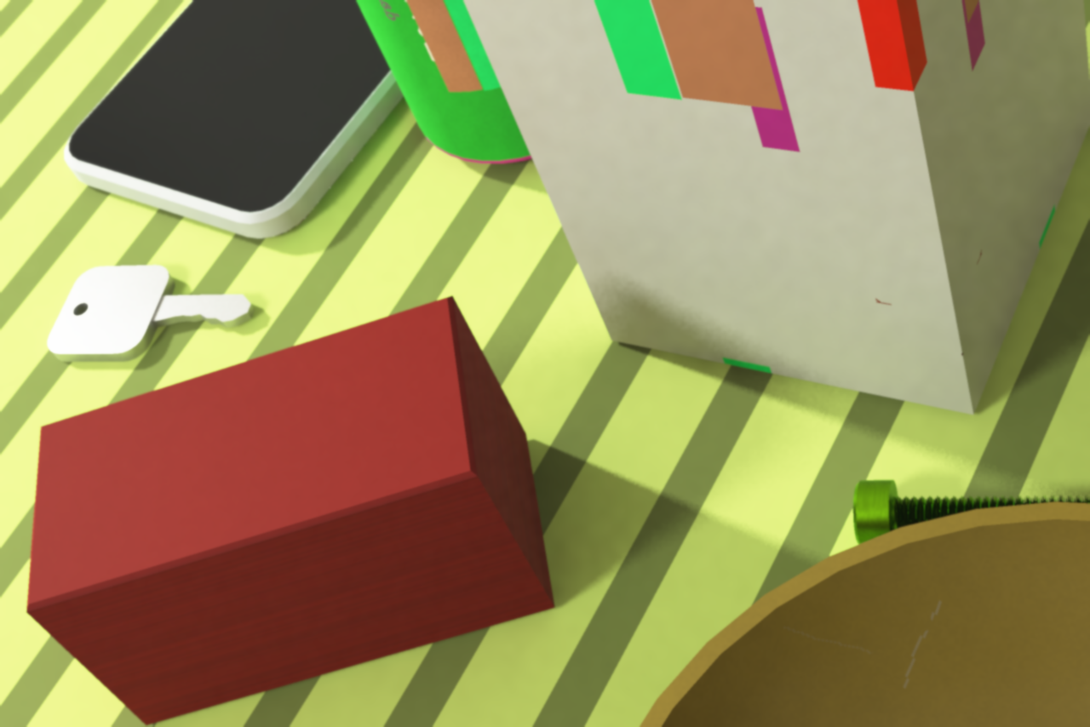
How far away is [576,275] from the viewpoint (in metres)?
0.349

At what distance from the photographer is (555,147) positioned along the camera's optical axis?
0.290m

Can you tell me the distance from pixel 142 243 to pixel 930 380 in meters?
0.192

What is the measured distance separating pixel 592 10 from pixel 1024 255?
0.328ft

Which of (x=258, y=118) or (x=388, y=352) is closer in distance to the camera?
(x=388, y=352)

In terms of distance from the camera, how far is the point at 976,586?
255mm

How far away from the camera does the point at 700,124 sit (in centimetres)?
26.7

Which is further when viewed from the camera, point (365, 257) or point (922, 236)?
point (365, 257)

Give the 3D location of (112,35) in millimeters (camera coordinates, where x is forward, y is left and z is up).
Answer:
(453, 115, 87)

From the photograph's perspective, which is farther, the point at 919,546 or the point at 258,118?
the point at 258,118

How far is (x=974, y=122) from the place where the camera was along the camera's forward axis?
0.267m

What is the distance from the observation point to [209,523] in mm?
278

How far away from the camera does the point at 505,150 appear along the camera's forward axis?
0.367 metres

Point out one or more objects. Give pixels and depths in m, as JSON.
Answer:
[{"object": "key", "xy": [132, 313], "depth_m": 0.378}]

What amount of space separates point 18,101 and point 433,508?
0.757 feet

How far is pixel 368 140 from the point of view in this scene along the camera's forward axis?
39.5 cm

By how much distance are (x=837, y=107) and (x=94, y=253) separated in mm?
212

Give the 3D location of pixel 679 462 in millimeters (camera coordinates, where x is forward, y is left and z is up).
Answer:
(312, -25, -18)
